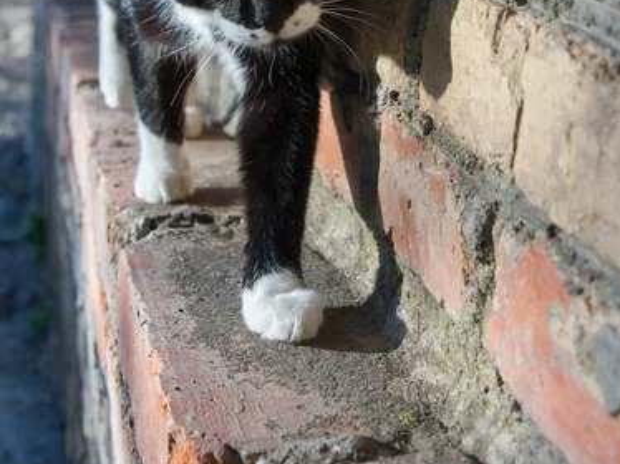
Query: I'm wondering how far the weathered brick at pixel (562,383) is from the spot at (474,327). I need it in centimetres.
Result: About 7.0 centimeters
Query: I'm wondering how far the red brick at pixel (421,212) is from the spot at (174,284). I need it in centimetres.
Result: About 13.5 centimeters
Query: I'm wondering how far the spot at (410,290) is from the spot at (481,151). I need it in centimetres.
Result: About 9.2 centimeters
